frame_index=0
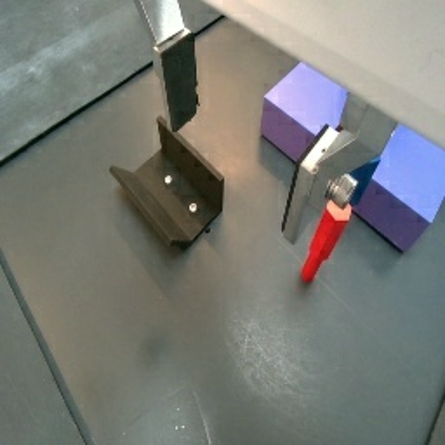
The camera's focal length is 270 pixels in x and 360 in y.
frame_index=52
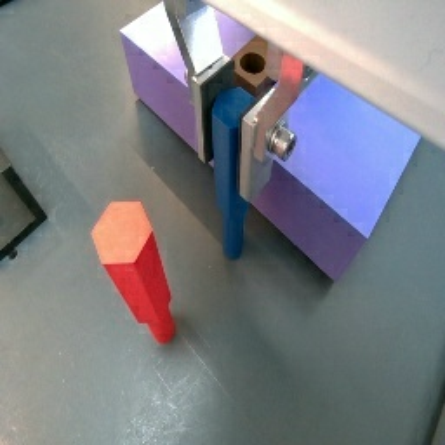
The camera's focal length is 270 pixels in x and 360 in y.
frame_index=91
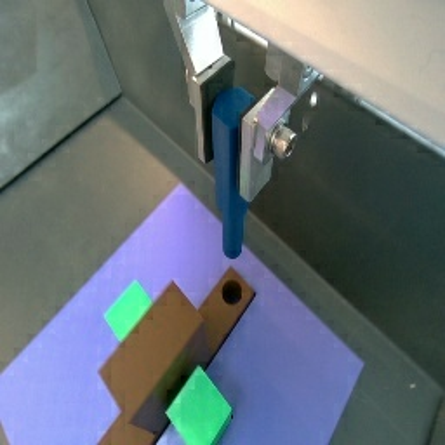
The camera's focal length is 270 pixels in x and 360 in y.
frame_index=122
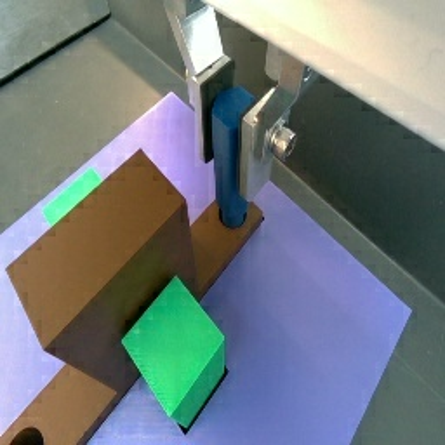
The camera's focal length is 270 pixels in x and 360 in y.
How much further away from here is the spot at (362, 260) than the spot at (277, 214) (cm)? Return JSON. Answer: {"answer_cm": 4.3}
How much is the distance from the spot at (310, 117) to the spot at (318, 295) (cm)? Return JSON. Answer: {"answer_cm": 13.3}
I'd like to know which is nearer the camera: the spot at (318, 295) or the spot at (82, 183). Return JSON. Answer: {"answer": "spot at (82, 183)"}
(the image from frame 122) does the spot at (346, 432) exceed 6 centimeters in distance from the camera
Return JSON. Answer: {"answer": true}
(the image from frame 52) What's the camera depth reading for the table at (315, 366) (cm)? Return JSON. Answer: {"answer_cm": 17.6}
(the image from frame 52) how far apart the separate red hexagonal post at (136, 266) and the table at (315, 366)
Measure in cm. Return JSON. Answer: {"answer_cm": 13.5}
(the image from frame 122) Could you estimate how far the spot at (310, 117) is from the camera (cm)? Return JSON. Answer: {"answer_cm": 24.7}
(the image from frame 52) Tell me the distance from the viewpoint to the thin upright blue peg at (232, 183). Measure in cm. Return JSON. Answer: {"answer_cm": 15.2}
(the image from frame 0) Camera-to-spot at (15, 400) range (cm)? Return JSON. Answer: {"answer_cm": 25.2}
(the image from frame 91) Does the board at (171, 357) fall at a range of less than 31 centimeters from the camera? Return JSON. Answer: {"answer": true}
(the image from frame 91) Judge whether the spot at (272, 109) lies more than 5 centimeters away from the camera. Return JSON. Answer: {"answer": true}
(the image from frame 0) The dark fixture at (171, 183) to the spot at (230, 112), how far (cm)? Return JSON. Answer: {"answer_cm": 14.6}
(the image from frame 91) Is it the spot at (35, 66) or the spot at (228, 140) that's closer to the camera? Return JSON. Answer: {"answer": "spot at (228, 140)"}
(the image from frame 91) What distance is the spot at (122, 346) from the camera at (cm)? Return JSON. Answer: {"answer_cm": 16.5}
